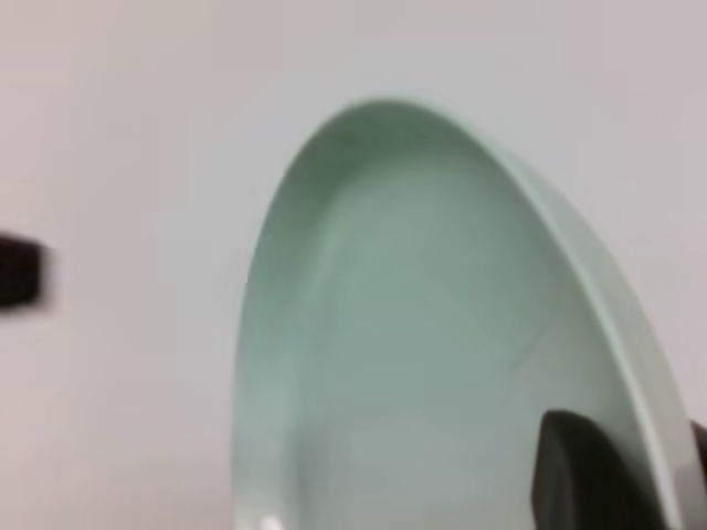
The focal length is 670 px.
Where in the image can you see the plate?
(420, 332)

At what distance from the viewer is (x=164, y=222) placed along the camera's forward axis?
1.855 ft

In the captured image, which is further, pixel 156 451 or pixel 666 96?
pixel 156 451

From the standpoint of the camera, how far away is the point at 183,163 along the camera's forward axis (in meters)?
0.546

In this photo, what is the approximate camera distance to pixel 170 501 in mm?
614

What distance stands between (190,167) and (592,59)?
30.8 cm

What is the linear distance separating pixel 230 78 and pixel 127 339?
249 mm

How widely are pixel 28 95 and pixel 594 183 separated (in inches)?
18.19

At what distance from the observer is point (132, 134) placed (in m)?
0.551

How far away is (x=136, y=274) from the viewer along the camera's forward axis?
1.919 feet

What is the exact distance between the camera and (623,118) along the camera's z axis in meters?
0.445

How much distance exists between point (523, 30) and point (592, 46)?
4.6 centimetres

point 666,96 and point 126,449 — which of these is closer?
point 666,96

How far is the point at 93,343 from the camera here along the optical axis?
61.6 cm

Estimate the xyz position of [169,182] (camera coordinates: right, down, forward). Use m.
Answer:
(-0.141, -0.084, 0.554)

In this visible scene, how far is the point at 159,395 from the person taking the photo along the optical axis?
0.610 metres

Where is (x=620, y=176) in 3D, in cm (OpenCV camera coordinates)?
(18.7, -7.3, 45.6)
